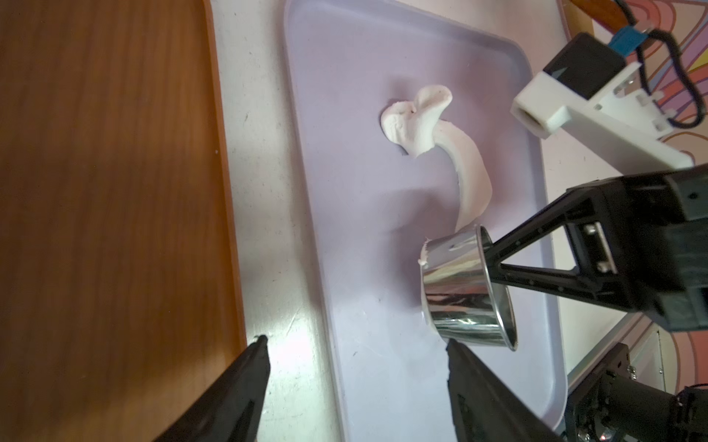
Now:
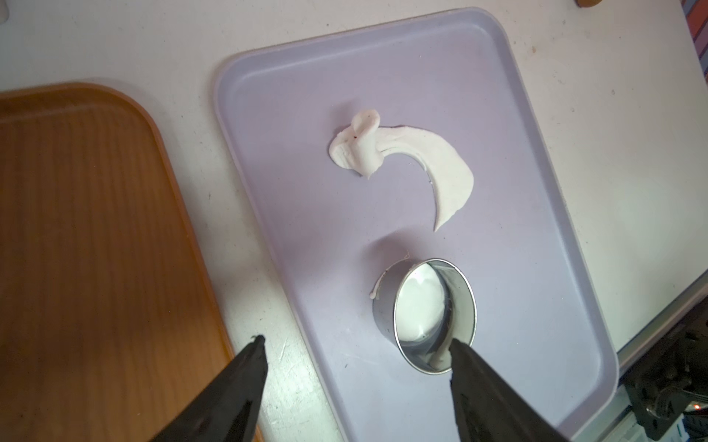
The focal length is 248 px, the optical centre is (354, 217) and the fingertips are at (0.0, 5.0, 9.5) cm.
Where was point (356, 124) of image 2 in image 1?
[423, 97]
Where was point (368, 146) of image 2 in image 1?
[428, 123]
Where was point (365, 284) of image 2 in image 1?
[388, 268]
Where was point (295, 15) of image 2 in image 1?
out of view
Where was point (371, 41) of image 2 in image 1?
[434, 30]
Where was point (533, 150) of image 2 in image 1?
[534, 185]
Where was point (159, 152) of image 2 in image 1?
[207, 43]
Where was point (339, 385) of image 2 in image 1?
[344, 375]
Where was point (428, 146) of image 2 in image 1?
[463, 148]
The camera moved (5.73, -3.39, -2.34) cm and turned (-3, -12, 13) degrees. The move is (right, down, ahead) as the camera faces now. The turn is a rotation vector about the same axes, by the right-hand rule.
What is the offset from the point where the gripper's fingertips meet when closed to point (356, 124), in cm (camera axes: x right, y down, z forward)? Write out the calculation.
Same point in image 1: (423, 97)
Lens distortion: small
Corrected for the turn = (423, 97) rotated by (3, 12, -13) degrees = (451, 51)
Parallax in x = 451 − 356 = 95 px
Pixels from centre = 451 − 354 = 97 px
Depth = (focal length × move right − pixels from centre × move ahead) / parallax = (248 × 5.73 − 97 × (-2.34)) / 95 = (1421.04 − (-226.98)) / 95 = 1648.02 / 95 = 17.3 cm
Right of the camera ≈ 0.1 cm
Down from the camera ≈ -6.1 cm
Offset = (right, down, depth) − fingertips = (0.1, -6.1, 17.3) − (0.0, 5.0, 9.5) = (0.1, -11.1, 7.8) cm
Would closing now pinch that exact spot? no
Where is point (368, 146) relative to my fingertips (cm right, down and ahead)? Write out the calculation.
Same point in image 1: (428, 123)
Lens distortion: small
Corrected for the turn = (428, 123) rotated by (3, 12, -13) degrees = (463, 77)
Parallax in x = 463 − 368 = 95 px
Pixels from centre = 463 − 354 = 109 px
Depth = (focal length × move right − pixels from centre × move ahead) / parallax = (248 × 5.73 − 109 × (-2.34)) / 95 = (1421.04 − (-255.06)) / 95 = 1676.1 / 95 = 17.6 cm
Right of the camera ≈ 1.0 cm
Down from the camera ≈ -4.8 cm
Offset = (right, down, depth) − fingertips = (1.0, -4.8, 17.6) − (0.0, 5.0, 9.5) = (1.0, -9.8, 8.1) cm
Would closing now pinch that exact spot? no
